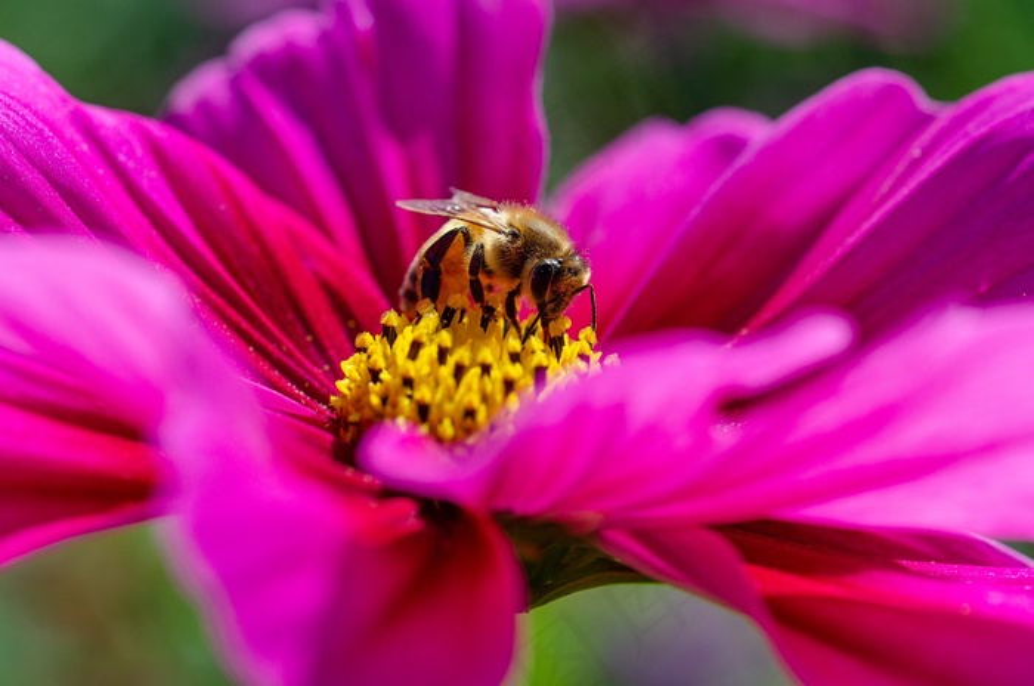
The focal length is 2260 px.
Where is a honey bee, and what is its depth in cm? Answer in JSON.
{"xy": [495, 260], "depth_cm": 14.3}
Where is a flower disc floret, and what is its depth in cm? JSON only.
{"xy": [452, 371], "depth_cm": 13.4}
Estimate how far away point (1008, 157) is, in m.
0.138
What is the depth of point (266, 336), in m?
0.144
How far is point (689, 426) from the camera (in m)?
0.103
